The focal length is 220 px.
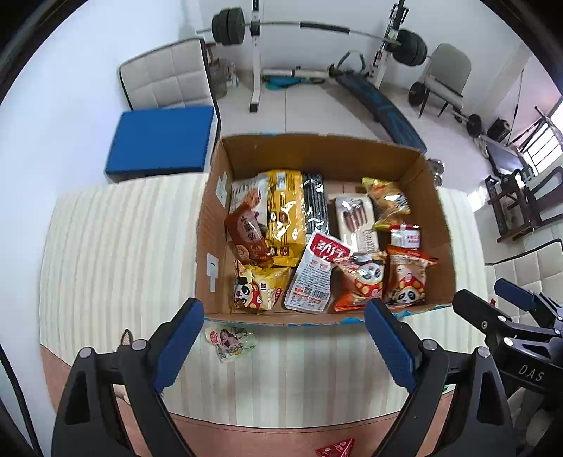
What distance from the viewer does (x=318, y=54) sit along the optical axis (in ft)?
4.261

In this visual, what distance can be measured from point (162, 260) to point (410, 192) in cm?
46.3

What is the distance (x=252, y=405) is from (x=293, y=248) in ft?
0.878

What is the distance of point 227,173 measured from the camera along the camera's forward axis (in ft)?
1.091

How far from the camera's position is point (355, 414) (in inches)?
10.31

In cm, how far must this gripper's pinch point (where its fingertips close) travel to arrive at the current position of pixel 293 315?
18.2

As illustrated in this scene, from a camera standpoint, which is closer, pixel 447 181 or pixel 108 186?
pixel 108 186

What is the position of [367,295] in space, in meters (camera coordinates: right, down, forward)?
(0.117, 0.081, 0.275)

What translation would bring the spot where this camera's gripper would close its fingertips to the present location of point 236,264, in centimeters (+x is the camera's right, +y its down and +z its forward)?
(-6.0, 0.1, 14.4)

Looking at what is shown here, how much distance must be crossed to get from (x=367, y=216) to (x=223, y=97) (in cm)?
174.6

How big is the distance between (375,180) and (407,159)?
7.2 centimetres

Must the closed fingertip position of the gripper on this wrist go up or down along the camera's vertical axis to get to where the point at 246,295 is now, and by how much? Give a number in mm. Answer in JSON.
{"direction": "down", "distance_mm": 42}

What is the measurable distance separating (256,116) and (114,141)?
41.56 inches

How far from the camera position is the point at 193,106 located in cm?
74.9

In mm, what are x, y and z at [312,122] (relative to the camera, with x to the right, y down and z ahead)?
(213, -837, 1391)

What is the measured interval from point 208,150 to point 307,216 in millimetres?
623

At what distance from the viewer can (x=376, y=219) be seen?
0.325 m

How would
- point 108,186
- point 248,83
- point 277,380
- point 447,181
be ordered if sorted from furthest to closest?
1. point 248,83
2. point 447,181
3. point 108,186
4. point 277,380

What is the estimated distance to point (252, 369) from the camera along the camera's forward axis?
289 mm

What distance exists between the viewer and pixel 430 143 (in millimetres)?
1405

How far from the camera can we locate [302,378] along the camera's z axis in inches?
11.28

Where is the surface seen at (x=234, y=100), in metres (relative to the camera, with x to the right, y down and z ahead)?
(-0.392, -1.112, 1.462)

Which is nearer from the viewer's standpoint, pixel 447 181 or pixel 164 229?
pixel 164 229

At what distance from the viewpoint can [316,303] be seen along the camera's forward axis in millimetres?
304

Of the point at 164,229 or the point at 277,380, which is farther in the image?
the point at 164,229

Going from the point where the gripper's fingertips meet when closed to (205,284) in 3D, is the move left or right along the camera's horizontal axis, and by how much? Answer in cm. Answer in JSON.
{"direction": "left", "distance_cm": 9.6}

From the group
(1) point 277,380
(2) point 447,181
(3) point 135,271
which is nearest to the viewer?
(1) point 277,380
